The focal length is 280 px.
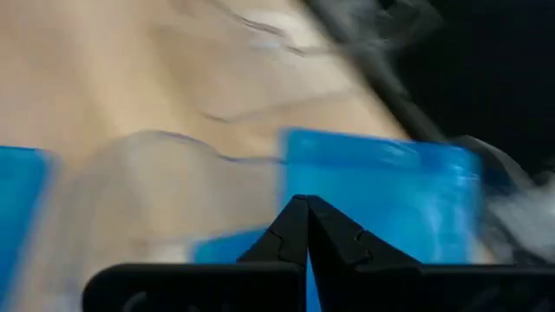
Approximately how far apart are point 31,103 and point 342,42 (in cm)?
34.4

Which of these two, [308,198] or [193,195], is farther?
[193,195]

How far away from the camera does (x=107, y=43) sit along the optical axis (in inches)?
9.87

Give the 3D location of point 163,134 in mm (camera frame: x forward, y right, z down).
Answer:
(228, -93, -19)

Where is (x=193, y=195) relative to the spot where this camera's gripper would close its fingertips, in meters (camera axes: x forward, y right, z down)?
(0.103, -0.074, 0.009)

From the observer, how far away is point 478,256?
0.970 ft

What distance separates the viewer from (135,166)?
206 mm

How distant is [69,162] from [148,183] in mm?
52

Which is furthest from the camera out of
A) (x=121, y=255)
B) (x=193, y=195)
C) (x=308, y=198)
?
(x=193, y=195)

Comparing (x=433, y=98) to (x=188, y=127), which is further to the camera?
(x=433, y=98)

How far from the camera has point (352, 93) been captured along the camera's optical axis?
359mm

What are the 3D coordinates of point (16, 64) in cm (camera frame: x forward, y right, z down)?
(20.8, -19.5, -7.0)

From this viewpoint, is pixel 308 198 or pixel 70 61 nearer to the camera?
pixel 308 198

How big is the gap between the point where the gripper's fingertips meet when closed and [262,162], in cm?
14.6

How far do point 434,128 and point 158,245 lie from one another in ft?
1.099

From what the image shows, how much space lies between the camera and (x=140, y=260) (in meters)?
0.177

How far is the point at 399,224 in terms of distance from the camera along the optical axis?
207 millimetres

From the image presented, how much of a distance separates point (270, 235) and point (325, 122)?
0.253 m

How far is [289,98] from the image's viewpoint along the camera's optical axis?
30.8cm

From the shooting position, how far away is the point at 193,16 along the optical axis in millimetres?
315

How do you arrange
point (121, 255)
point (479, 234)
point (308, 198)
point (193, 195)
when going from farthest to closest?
1. point (479, 234)
2. point (193, 195)
3. point (121, 255)
4. point (308, 198)

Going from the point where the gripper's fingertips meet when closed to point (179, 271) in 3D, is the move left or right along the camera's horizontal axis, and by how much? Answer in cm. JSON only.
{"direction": "left", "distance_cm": 2.3}

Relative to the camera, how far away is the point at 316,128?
0.988ft

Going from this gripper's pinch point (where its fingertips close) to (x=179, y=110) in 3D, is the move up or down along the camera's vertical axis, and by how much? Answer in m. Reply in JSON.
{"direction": "up", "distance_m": 0.060}

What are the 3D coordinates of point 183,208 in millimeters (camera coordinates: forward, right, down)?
(204, -69, 36)

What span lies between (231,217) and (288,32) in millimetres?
267

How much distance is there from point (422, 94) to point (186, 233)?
1.070 feet
